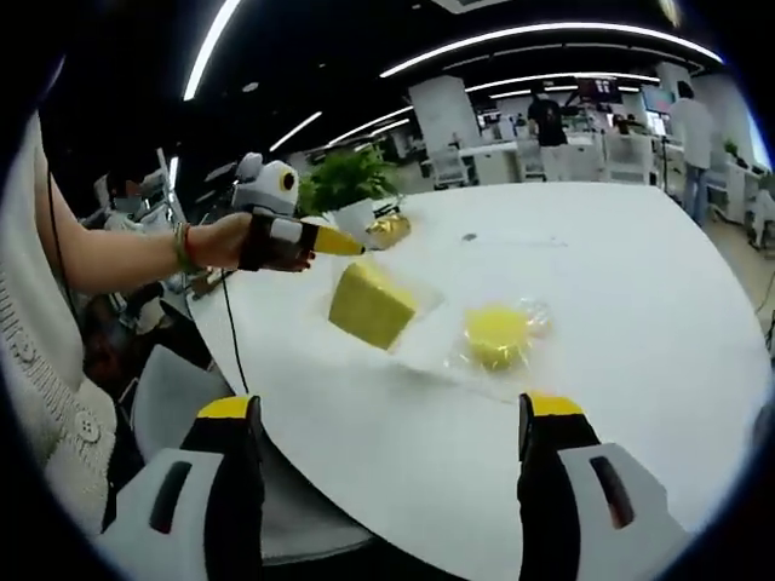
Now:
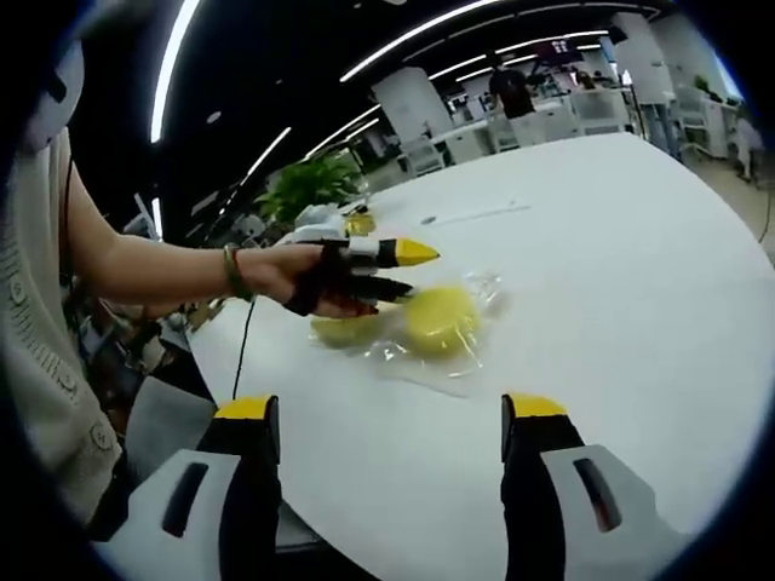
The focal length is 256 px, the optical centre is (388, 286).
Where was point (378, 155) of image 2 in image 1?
[399, 156]
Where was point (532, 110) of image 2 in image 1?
[564, 142]
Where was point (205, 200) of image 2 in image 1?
[221, 168]
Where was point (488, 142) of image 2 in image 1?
[514, 164]
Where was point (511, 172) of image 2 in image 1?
[548, 205]
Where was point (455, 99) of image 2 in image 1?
[487, 116]
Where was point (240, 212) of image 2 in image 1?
hidden
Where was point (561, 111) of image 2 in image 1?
[591, 149]
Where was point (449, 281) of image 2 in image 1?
[499, 300]
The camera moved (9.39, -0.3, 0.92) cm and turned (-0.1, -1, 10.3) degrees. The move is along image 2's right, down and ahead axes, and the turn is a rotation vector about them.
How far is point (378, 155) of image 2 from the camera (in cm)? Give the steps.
Match in image 1: (399, 156)
Lens distortion: too large to triangulate
Depth by eye ≈ 520.1 cm
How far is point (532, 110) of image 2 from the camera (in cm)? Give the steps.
Match in image 1: (564, 142)
Lens distortion: too large to triangulate
Depth by eye ≈ 188.3 cm
